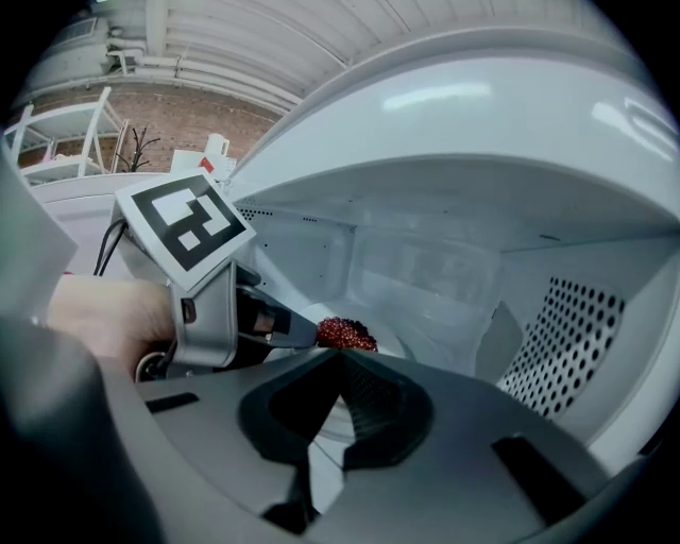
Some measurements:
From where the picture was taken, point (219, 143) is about 0.926 metres away.
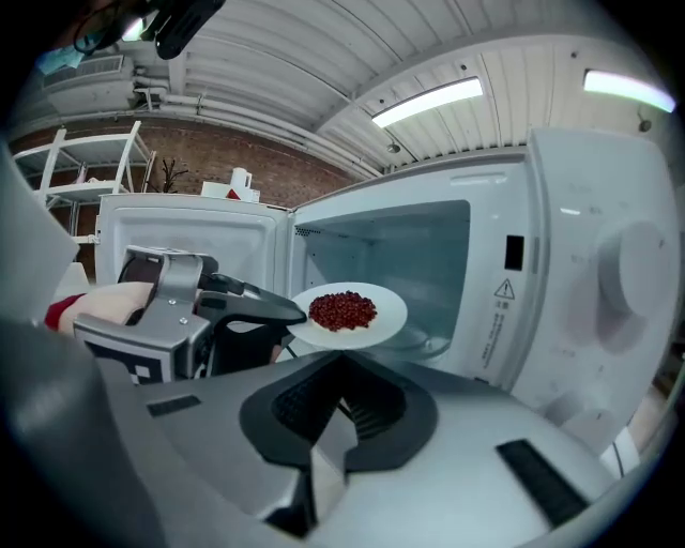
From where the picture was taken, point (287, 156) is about 1.900 metres away.
